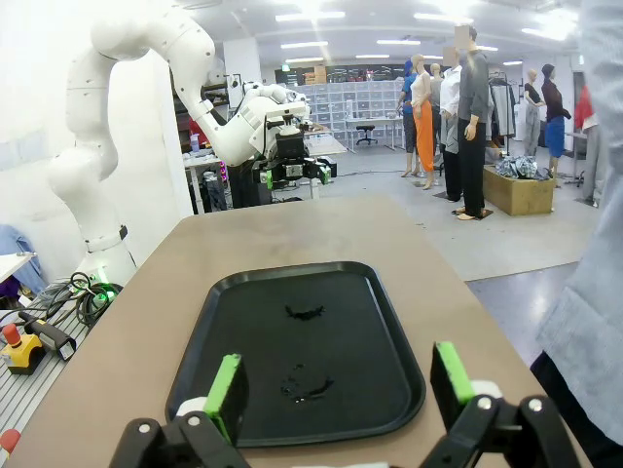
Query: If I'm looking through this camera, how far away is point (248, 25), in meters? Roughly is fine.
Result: 4.9
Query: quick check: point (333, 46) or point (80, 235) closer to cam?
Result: point (80, 235)
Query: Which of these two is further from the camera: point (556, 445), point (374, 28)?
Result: point (374, 28)
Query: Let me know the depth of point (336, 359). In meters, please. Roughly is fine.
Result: 0.4
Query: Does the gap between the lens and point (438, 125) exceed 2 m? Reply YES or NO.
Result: YES
